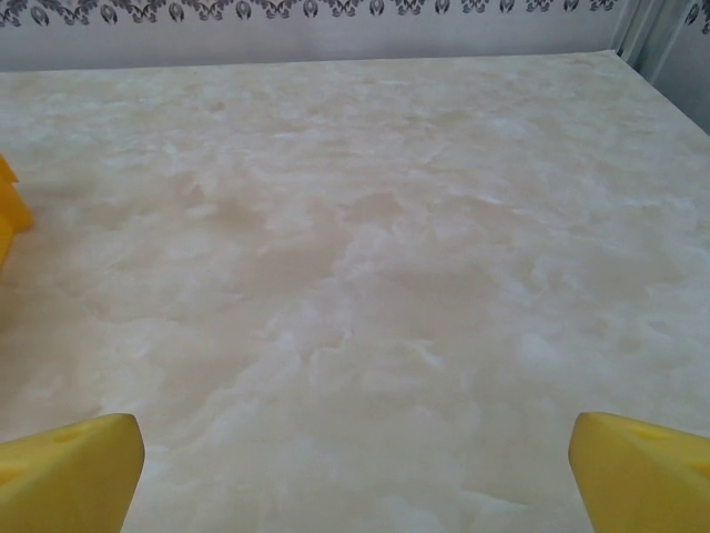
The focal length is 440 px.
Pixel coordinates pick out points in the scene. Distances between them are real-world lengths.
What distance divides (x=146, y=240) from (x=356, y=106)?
0.20 metres

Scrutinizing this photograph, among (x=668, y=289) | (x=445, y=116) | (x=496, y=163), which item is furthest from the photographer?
(x=445, y=116)

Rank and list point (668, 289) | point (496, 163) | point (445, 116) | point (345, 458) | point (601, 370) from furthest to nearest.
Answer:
point (445, 116)
point (496, 163)
point (668, 289)
point (601, 370)
point (345, 458)

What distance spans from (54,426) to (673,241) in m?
0.32

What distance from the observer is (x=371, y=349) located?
0.649 feet

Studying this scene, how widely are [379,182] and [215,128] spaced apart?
0.14 metres

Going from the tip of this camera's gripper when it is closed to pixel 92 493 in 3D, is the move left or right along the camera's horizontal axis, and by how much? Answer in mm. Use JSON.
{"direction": "left", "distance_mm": 47}

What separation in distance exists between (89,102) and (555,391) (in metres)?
0.40

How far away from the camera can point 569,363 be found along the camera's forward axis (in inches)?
7.55

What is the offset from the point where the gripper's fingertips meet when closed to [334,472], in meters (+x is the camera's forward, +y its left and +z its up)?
(0.069, 0.008, -0.040)

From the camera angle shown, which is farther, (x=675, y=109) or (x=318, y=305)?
(x=675, y=109)

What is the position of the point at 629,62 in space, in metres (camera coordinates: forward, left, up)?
(0.412, -0.262, 0.199)

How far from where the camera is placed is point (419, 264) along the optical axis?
232 millimetres

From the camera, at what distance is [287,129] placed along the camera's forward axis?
327mm

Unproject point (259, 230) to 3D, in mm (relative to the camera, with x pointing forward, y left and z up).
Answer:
(252, 55, 23)

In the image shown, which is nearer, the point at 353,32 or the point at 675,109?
the point at 675,109

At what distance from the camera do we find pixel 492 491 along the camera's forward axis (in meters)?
0.16

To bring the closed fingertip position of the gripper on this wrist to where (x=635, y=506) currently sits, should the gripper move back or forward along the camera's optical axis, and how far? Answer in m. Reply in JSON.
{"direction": "back", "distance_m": 0.018}

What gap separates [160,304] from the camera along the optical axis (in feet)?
0.71

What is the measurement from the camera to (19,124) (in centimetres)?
33.6

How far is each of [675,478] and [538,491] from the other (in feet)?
0.34

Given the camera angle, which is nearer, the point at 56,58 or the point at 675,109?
the point at 675,109

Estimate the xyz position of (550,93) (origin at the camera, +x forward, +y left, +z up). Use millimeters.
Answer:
(364, -164, 149)

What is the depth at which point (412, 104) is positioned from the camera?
352 mm

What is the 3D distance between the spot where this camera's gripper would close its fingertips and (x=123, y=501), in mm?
49

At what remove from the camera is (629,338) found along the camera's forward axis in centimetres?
20.0

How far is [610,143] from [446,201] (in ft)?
0.47
